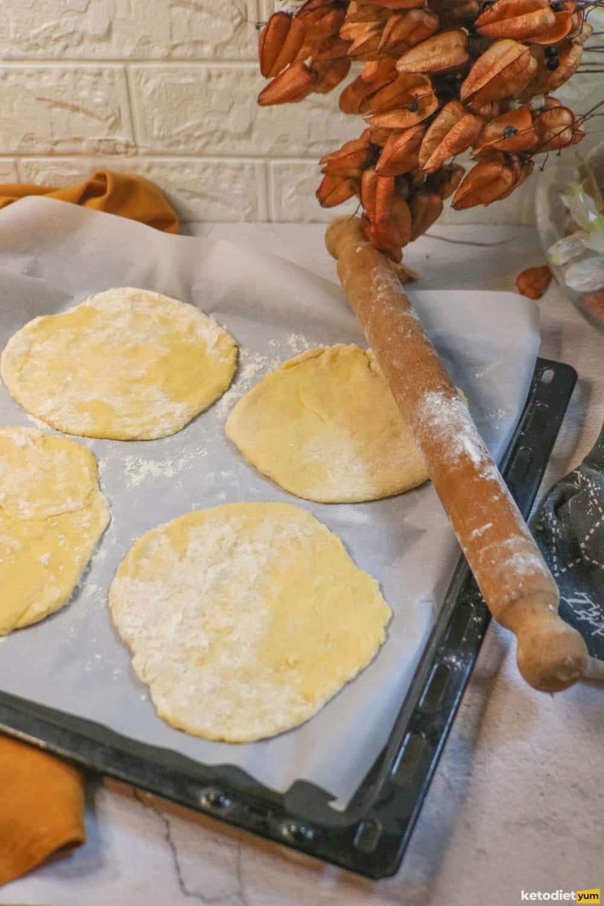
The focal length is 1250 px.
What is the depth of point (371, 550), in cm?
78.6
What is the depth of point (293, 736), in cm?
68.4
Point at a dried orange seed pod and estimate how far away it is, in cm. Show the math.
Pixel: (280, 43)
Edges: (266, 77), (292, 16)
Size in the image = √((292 - 266)² + (77 - 16)²) = 66 px
Actual size ≈ 4.4 cm
Depth = focal length · actual size / size in the image = 1250 · 4.4 / 66 = 83.3 cm
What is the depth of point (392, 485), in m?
0.82
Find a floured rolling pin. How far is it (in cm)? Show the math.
Pixel: (459, 467)
Edges: (339, 217), (568, 685)
Size in the image = √((568 - 339)² + (685 - 217)²) = 521 px
Actual size ≈ 31.4 cm
Depth = focal length · actual size / size in the image = 1250 · 31.4 / 521 = 75.3 cm
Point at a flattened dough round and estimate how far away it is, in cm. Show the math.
Pixel: (246, 617)
Edges: (112, 614), (386, 620)
Size in the image = √((386 - 112)² + (620 - 614)²) = 274 px
Actual size ≈ 16.2 cm
Depth = focal length · actual size / size in the image = 1250 · 16.2 / 274 = 73.9 cm
